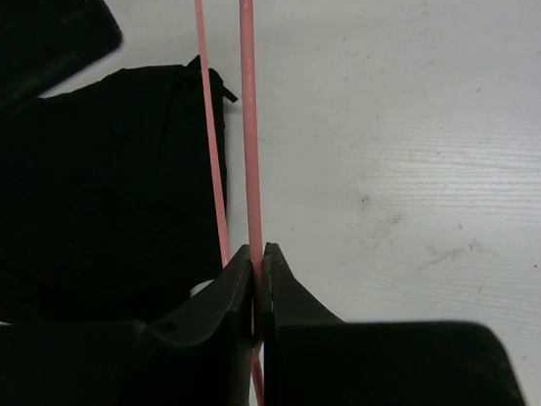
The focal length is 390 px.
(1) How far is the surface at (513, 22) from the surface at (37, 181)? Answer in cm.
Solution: 48.5 cm
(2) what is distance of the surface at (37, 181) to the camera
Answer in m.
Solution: 0.411 m
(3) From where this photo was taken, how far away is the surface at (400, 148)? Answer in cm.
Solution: 34.5 cm
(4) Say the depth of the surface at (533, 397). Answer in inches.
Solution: 11.4 in
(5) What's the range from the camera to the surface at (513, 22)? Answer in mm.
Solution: 329 mm
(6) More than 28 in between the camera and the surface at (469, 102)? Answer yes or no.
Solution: no
